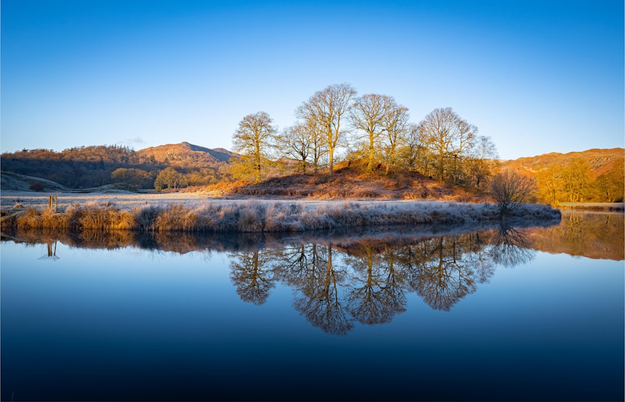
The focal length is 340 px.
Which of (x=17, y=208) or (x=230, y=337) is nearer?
(x=230, y=337)

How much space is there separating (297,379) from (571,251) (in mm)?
10742

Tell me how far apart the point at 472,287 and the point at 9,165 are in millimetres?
83052

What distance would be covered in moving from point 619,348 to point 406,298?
2566 mm

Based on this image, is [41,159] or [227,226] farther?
[41,159]

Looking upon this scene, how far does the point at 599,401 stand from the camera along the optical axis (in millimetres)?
2840

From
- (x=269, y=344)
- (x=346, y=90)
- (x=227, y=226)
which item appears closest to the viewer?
(x=269, y=344)

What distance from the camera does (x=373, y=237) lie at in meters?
13.0

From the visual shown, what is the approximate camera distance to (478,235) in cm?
1430

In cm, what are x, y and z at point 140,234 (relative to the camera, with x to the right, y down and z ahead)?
(-669, 129, 1341)

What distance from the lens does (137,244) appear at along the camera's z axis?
11.1 m

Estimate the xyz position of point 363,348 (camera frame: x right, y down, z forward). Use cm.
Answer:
(56, 162, 378)

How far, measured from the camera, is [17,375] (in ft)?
10.6

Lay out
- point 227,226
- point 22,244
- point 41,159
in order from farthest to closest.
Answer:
point 41,159, point 227,226, point 22,244

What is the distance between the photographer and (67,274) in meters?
7.30

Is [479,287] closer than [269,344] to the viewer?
No

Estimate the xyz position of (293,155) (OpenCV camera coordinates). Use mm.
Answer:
(-1696, -4060, 30625)

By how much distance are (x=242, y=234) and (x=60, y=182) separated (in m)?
57.4

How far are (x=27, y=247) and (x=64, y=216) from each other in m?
4.65

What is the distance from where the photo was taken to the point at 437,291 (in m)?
6.01

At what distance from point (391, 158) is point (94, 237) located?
23.2 metres

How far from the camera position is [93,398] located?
2863 mm

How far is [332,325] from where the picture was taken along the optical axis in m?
4.50
